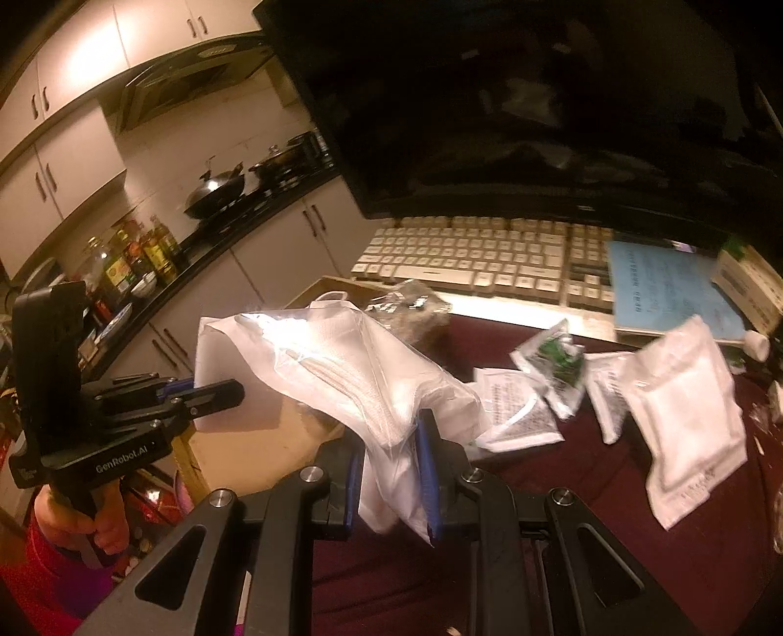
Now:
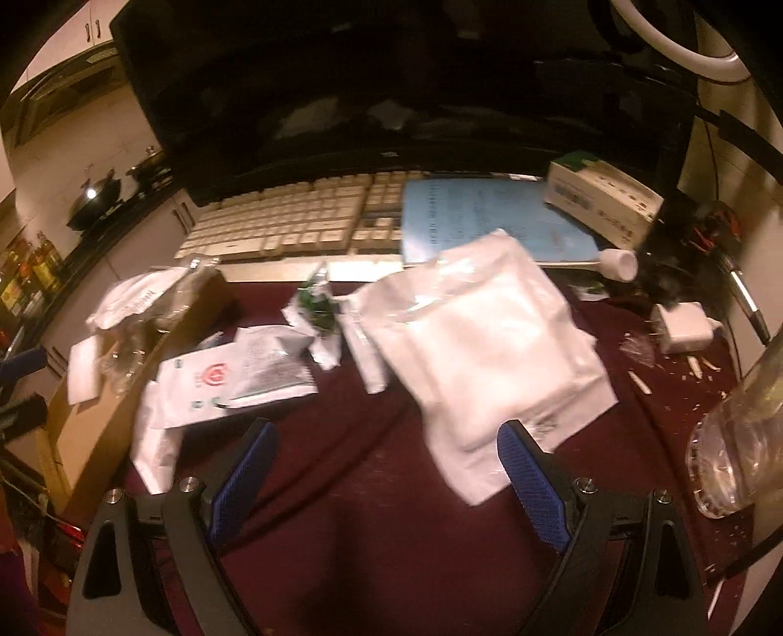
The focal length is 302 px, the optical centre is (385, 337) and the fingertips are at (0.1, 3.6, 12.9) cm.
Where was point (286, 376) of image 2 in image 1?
[540, 424]
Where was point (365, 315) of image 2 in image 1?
[621, 381]
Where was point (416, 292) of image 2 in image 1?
[654, 366]
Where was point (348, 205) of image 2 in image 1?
[555, 255]
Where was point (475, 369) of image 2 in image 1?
[682, 430]
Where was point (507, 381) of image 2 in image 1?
[696, 441]
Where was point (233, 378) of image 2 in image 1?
[484, 421]
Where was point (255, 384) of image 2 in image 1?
[514, 429]
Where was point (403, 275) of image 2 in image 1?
[647, 351]
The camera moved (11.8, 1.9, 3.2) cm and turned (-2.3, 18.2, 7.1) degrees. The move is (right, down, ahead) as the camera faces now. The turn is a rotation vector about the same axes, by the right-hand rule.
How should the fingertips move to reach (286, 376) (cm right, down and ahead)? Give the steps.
Match in image 1: (540, 424)
Lens distortion: too large to triangulate
Estimated depth ≈ 19.3 cm
Right of the camera ≈ -6.7 cm
Down from the camera ≈ 2.6 cm
Offset = (right, down, depth) − fingertips = (-6.7, 2.6, 19.3) − (0.1, 3.6, 12.9) = (-6.8, -1.0, 6.4) cm
Is that point where the fingertips would close? no
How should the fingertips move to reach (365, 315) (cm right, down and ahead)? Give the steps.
Match in image 1: (621, 381)
Lens distortion: too large to triangulate
Estimated depth ≈ 17.1 cm
Right of the camera = (x − centre x) × depth / focal length = (365 − 385) × 17.1 / 302 = -1.1 cm
Down from the camera = (y − centre y) × depth / focal length = (315 − 337) × 17.1 / 302 = -1.2 cm
Offset = (right, down, depth) − fingertips = (-1.1, -1.2, 17.1) − (0.1, 3.6, 12.9) = (-1.2, -4.8, 4.2) cm
Is that point where the fingertips would close? no
